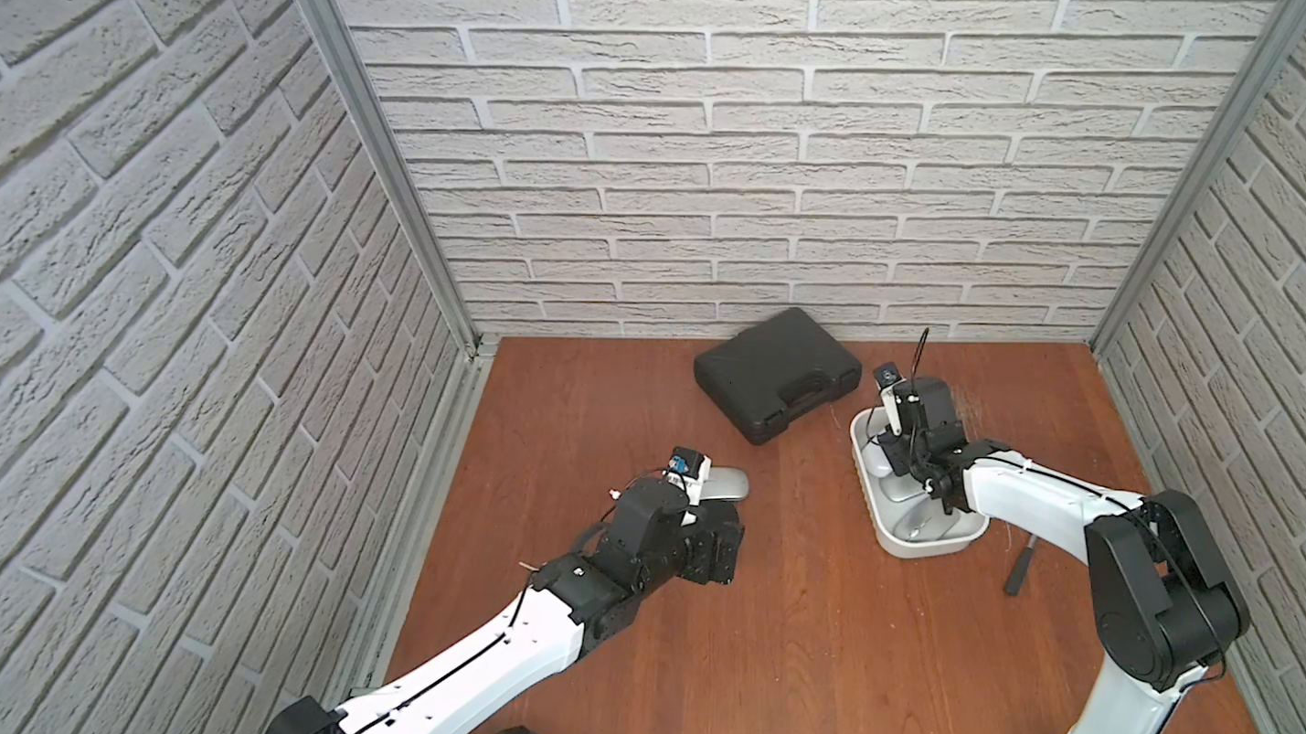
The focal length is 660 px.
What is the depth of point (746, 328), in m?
1.208
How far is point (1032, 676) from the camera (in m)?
0.856
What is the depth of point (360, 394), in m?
0.928
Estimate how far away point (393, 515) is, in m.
1.032
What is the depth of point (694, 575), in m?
0.747
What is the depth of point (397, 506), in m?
1.040
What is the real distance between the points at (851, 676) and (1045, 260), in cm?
75.8
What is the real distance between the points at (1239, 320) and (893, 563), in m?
0.583
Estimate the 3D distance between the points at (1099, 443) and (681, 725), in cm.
79.0
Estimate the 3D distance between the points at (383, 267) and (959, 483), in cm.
87.1
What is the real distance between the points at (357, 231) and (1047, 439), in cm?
110.1
